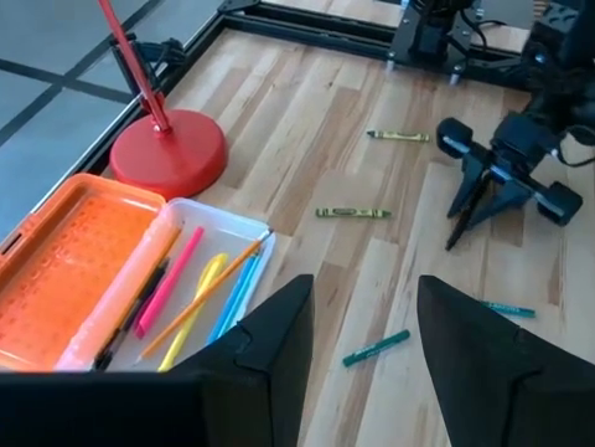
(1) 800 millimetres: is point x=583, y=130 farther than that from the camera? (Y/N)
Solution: N
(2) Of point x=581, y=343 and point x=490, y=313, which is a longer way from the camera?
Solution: Point x=581, y=343.
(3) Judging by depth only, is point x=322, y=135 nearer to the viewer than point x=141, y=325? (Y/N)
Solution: N
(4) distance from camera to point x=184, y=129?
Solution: It's about 549 millimetres away.
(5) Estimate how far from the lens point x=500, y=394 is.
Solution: 61 millimetres from the camera.
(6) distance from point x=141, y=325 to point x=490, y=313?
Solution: Somewhere around 399 millimetres.
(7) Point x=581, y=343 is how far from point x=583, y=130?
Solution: Looks like 232 millimetres.
